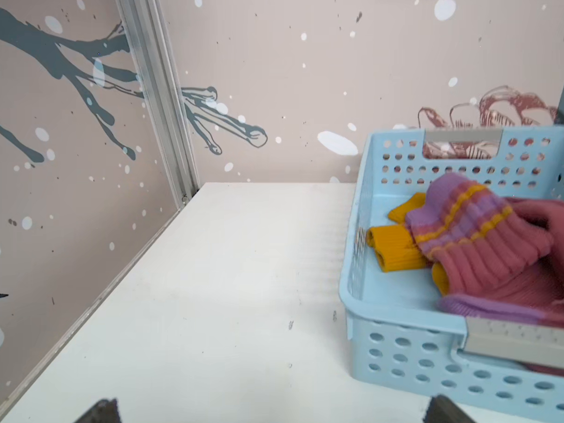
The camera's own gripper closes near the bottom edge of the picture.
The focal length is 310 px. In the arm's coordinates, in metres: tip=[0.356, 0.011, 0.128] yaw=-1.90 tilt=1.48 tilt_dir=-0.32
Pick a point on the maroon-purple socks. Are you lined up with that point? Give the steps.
Maroon-purple socks: pixel (499, 250)
Where the gripper would land if lowered vertically: below the picture
Offset right in the picture ≈ 0.162 m
Offset up in the picture ≈ 0.130 m
Picture right, in the arm's axes = (cos(yaw), sin(yaw)) = (cos(-1.90), sin(-1.90)) = (-0.323, -0.946)
Picture up, in the arm's axes = (-sin(yaw), cos(yaw)) = (0.946, -0.323)
Move = offset right * picture right + offset up * picture up = 0.162 * (-0.323, -0.946) + 0.130 * (0.946, -0.323) = (0.071, -0.195) m
Target = tip + move = (0.356, 0.011) + (0.071, -0.195) = (0.427, -0.184) m
Length of the move = sqrt(0.071^2 + (-0.195)^2) = 0.208 m
Lined up (within 0.02 m)? 0.208 >= 0.02, so no
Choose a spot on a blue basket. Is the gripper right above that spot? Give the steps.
Blue basket: pixel (350, 274)
Where the gripper would land if lowered vertically: below the picture
Offset right in the picture ≈ 0.048 m
Offset up in the picture ≈ 0.100 m
Picture right, in the arm's axes = (cos(yaw), sin(yaw)) = (cos(-1.90), sin(-1.90)) = (-0.323, -0.946)
Picture up, in the arm's axes = (-sin(yaw), cos(yaw)) = (0.946, -0.323)
Move = offset right * picture right + offset up * picture up = 0.048 * (-0.323, -0.946) + 0.100 * (0.946, -0.323) = (0.079, -0.078) m
Target = tip + move = (0.356, 0.011) + (0.079, -0.078) = (0.435, -0.067) m
Length of the move = sqrt(0.079^2 + (-0.078)^2) = 0.111 m
Lined up (within 0.02 m)? 0.111 >= 0.02, so no
